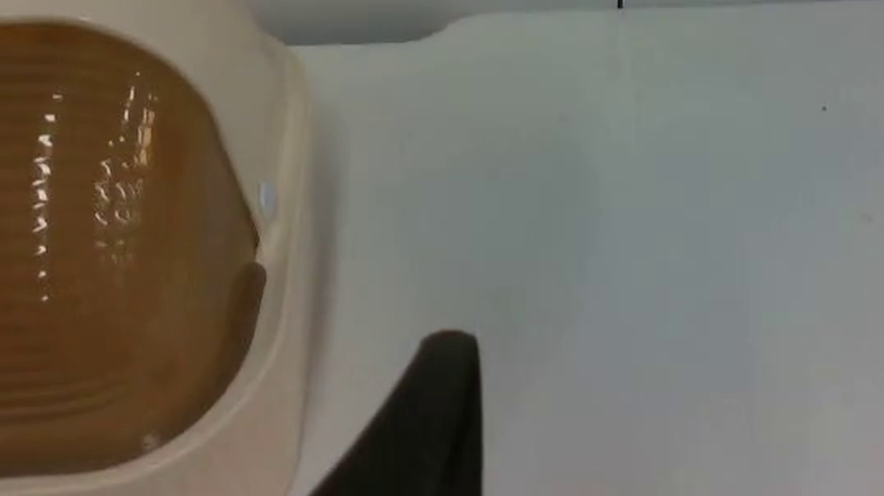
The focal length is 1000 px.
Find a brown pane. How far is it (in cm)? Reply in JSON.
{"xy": [133, 278], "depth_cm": 38.5}
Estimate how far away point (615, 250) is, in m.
0.602
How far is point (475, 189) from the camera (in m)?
0.637
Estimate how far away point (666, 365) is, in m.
0.548
